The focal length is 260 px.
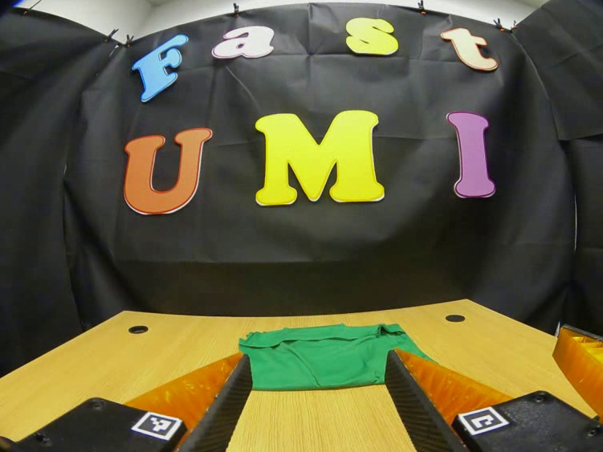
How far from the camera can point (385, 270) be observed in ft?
2.21

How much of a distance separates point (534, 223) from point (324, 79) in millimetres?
801

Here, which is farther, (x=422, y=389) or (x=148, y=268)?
(x=148, y=268)

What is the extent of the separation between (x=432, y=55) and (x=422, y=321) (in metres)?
1.01

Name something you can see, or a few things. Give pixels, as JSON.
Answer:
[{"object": "green shirt", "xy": [313, 343]}, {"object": "wooden table", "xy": [304, 444]}]

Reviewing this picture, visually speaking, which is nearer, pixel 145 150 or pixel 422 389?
pixel 422 389

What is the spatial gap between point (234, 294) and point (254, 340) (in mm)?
200

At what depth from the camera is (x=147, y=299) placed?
680 mm

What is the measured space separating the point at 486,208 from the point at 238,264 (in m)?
0.74

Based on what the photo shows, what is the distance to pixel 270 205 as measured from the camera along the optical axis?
0.66 metres

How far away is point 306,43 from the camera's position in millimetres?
642

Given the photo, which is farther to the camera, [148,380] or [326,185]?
[326,185]

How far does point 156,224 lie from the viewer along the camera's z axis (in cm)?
67.1

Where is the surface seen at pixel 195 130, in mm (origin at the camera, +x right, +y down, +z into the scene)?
(-314, -320, 666)

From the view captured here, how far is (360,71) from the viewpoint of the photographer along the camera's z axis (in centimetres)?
65.1

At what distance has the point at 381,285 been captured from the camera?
674 mm

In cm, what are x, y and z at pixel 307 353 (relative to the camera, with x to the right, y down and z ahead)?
(0.8, 27.7, 43.8)

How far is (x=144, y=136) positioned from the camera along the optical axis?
2.183 feet
